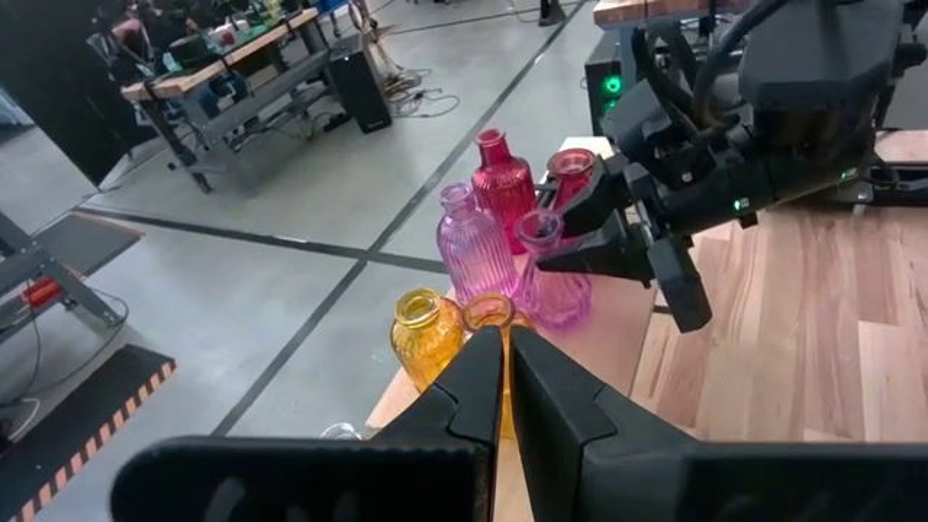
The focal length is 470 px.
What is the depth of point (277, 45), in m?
3.254
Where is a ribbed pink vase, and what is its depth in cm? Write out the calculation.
Pixel: (471, 239)
Opposite edges: (440, 254), (502, 232)
Apparent size = √((502 − 440)² + (254 − 232)²) = 66 px
Actual size ≈ 5.5 cm
Depth = focal length × actual size / apparent size = 470 × 5.5 / 66 = 39.2 cm
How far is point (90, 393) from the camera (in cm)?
209.1
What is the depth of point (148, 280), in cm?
276.5
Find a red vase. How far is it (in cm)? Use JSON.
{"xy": [503, 183], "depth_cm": 45.2}
